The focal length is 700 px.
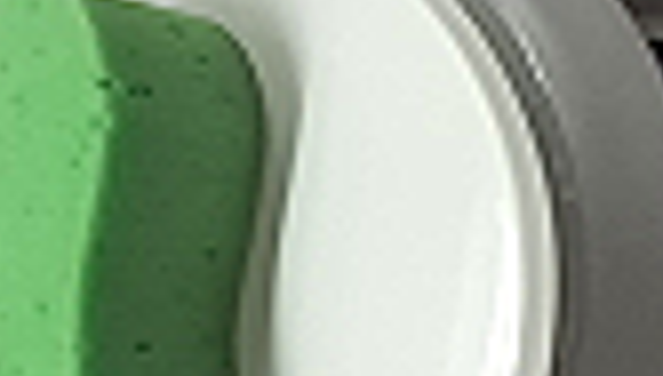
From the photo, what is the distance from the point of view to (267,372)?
0.748 feet

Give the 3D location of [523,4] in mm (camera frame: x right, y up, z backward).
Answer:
(55, 53, -204)

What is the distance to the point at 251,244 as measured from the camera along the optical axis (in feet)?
0.773

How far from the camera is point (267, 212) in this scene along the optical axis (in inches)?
9.16

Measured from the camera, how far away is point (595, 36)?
0.211 m

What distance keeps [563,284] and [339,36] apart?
0.099 m

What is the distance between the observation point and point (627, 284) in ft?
0.651

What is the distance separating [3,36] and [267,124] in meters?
0.089

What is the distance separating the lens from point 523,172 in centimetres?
18.1

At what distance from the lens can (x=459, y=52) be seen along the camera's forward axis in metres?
0.192

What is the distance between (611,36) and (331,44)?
0.085 meters

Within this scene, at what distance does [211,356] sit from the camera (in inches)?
8.96

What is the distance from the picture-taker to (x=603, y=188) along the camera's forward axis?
193mm

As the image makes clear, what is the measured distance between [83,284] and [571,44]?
15.5cm

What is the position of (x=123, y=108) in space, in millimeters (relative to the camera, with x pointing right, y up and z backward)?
(-58, 22, -195)

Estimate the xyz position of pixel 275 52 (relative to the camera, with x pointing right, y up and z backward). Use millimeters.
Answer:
(-19, 45, -235)

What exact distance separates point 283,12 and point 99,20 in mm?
62

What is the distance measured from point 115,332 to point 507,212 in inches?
4.58
